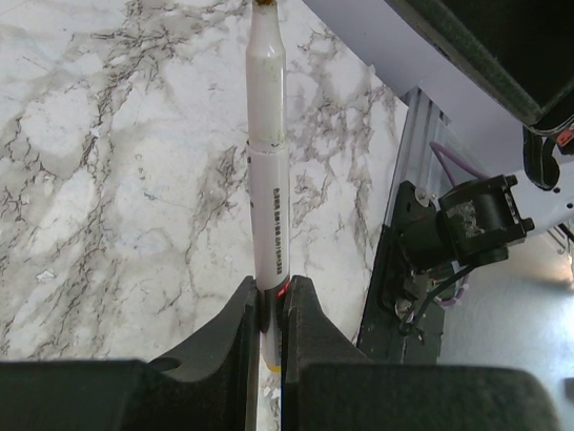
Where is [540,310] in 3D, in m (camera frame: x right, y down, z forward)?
(0.438, 0.164, 0.689)

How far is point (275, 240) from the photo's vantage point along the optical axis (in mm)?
109

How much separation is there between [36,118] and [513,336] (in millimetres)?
659

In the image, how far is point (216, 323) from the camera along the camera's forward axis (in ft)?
0.324

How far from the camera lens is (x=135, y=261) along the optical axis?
0.315 metres

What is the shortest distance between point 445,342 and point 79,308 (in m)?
0.416

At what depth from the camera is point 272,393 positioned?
1.118ft

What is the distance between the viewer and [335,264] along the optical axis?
44.0 cm

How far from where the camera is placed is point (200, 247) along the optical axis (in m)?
0.351

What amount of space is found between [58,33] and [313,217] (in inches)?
11.12

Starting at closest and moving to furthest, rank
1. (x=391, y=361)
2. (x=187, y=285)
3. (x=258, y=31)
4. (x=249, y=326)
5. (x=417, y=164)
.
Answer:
(x=258, y=31) < (x=249, y=326) < (x=187, y=285) < (x=391, y=361) < (x=417, y=164)

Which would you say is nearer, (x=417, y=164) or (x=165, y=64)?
(x=165, y=64)

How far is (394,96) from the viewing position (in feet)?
2.121

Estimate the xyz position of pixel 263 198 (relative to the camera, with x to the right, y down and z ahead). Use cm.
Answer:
(-0.6, -0.4, 10.0)

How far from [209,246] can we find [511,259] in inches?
22.07

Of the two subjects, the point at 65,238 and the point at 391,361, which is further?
the point at 391,361

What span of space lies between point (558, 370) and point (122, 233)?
714 mm

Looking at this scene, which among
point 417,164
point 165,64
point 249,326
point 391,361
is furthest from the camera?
point 417,164

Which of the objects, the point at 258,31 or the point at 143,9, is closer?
the point at 258,31

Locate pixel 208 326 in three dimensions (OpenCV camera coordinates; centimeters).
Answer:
(-1.9, 2.7, 9.8)

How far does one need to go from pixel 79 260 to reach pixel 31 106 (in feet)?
0.399

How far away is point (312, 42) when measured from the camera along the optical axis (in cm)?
56.3

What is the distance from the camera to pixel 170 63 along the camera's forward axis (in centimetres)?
40.5
